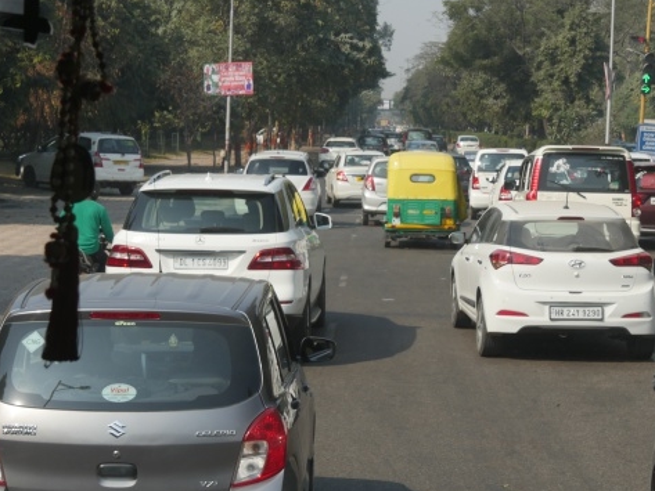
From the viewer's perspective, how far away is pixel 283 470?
20.0 ft

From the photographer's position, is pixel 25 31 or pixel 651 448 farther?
pixel 651 448

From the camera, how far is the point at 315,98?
68.5m

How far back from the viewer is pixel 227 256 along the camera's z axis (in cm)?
1331

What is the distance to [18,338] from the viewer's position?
6.30 m

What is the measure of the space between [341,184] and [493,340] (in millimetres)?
25825

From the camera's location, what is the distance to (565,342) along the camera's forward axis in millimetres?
15434

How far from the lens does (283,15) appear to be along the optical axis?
60890 millimetres

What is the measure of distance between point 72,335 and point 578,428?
814 centimetres

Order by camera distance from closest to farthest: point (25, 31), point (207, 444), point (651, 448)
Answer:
1. point (25, 31)
2. point (207, 444)
3. point (651, 448)

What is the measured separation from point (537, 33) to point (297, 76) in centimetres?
2146

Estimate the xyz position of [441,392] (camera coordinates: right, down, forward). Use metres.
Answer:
(0.99, 1.27, 12.28)

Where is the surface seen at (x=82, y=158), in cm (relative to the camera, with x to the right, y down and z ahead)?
(-51, -18, 294)

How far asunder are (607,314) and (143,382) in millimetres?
8412

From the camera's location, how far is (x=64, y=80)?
2891mm

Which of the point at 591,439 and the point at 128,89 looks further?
the point at 128,89

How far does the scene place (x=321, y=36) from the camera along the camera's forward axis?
63335 millimetres

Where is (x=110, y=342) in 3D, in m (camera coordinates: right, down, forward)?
(-0.96, 0.43, 6.24)

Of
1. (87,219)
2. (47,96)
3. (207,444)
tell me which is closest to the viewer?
(207,444)

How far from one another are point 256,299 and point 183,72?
53.6m

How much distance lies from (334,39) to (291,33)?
3.39 metres

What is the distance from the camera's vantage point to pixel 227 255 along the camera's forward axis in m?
13.3
